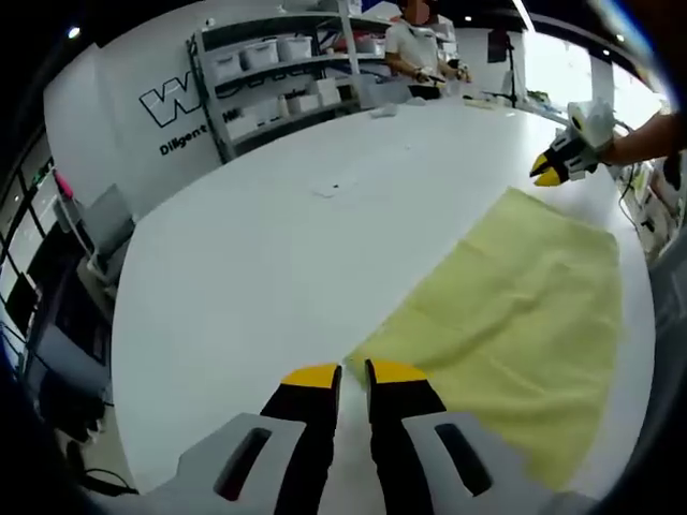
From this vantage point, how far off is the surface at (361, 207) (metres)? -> I'd say 0.317 m.
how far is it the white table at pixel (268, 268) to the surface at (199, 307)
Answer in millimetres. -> Looks like 103 mm.
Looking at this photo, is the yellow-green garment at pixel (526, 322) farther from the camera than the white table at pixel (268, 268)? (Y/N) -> N
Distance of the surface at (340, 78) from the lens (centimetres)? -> Depth: 228.3 cm.
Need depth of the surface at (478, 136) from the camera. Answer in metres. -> Roughly 0.524 m from the viewpoint.
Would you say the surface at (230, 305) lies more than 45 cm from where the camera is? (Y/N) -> N
